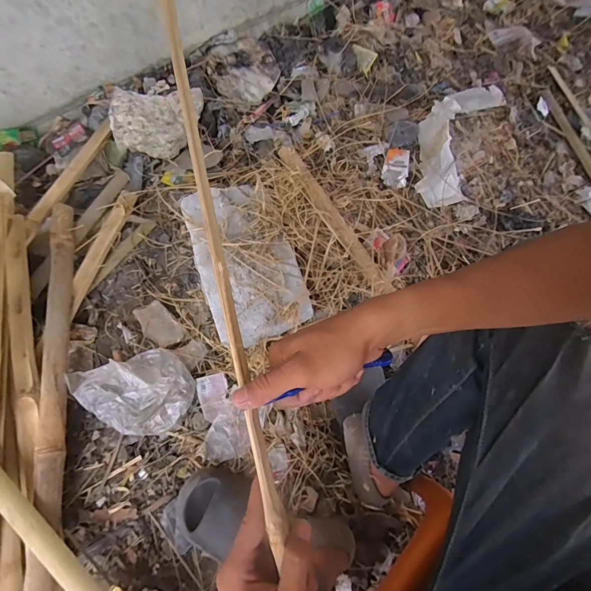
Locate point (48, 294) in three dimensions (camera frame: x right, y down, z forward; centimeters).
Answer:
(-48.5, -0.1, 68.9)

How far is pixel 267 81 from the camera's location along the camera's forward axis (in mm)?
1019

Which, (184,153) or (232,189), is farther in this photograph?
(184,153)

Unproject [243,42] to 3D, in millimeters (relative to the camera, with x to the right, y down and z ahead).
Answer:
(-152, -743, 1032)

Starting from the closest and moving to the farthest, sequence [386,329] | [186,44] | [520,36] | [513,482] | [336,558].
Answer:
[386,329], [513,482], [336,558], [186,44], [520,36]

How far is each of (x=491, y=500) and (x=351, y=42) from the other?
121.6cm

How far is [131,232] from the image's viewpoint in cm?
82.3

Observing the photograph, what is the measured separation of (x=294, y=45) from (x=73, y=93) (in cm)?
65.0

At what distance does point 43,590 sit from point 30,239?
0.62 m

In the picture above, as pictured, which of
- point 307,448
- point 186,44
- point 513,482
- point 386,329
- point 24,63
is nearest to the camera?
point 386,329

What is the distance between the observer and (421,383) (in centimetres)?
51.9

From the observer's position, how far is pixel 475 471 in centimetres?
38.6

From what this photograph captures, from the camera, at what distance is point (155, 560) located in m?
0.60

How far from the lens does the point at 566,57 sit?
3.536ft

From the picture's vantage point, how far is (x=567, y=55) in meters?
1.08

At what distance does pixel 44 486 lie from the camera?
57.0 centimetres

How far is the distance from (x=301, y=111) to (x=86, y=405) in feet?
2.93

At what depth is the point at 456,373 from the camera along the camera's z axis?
0.45m

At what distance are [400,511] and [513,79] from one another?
1215 millimetres

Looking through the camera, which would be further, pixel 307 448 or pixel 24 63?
pixel 24 63

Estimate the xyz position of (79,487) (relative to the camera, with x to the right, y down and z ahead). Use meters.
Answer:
(-0.387, 0.344, 0.630)

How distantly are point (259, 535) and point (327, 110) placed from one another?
3.363 ft
